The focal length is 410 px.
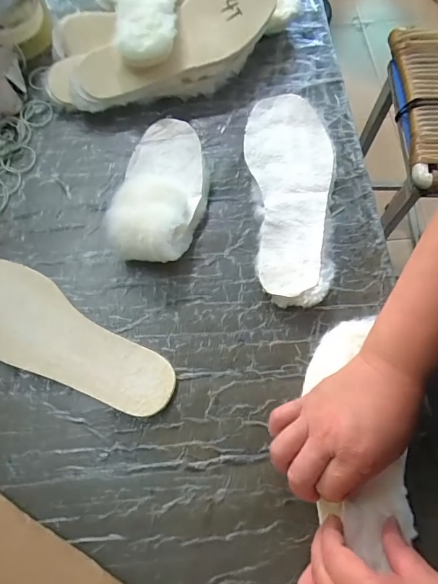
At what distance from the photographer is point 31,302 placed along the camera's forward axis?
41.9 cm

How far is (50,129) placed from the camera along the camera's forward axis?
507 mm

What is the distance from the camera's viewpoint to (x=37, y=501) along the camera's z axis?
360 millimetres

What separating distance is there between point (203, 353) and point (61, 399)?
0.144 metres

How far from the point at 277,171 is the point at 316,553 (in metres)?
0.368

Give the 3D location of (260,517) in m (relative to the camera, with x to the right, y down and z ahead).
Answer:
(0.036, 0.196, 0.352)

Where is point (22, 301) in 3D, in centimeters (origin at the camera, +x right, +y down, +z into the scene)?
(-20.4, 0.9, 42.0)

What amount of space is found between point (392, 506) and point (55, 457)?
29.5 centimetres

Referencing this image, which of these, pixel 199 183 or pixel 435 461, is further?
pixel 199 183

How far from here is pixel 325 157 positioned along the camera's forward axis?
0.469 meters

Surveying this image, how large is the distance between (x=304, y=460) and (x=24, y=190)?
1.369 ft

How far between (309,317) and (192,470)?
186mm

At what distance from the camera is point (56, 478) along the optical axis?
0.367m

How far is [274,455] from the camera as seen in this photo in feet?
1.045

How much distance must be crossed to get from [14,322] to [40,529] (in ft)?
0.627

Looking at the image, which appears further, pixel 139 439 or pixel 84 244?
pixel 84 244

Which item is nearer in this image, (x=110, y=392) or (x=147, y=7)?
(x=110, y=392)

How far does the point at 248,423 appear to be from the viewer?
381 millimetres

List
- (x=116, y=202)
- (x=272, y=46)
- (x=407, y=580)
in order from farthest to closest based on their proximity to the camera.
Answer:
(x=272, y=46) → (x=116, y=202) → (x=407, y=580)

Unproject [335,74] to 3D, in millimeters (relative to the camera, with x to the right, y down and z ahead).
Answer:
(152, -283, 528)

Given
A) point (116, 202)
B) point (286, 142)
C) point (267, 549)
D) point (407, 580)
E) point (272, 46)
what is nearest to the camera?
point (407, 580)

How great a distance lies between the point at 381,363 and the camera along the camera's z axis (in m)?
0.314

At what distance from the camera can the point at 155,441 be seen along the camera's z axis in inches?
14.88
